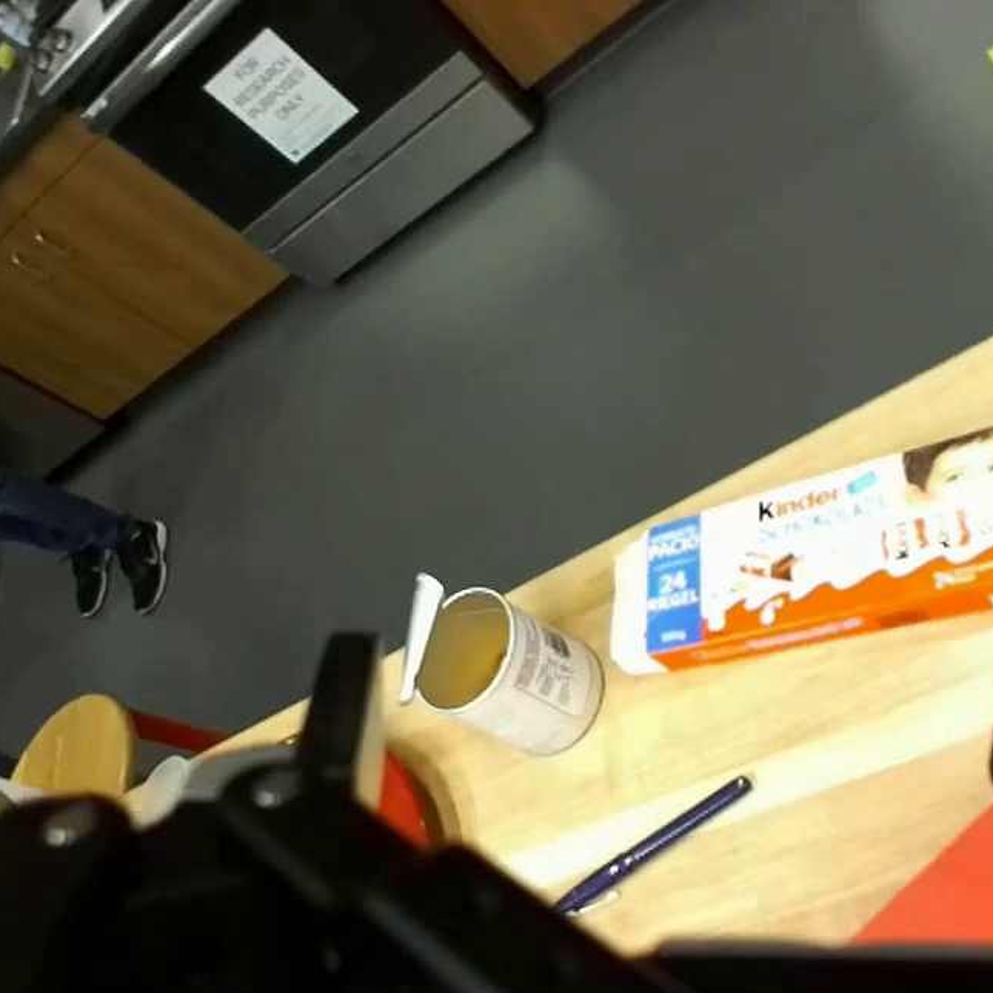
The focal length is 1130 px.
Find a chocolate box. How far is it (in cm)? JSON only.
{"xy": [872, 547], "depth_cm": 58.6}
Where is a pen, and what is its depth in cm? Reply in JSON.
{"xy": [655, 845], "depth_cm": 62.8}
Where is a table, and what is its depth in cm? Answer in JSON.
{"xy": [825, 833], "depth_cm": 57.0}
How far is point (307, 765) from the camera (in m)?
0.119
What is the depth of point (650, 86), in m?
2.877
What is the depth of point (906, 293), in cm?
207.1
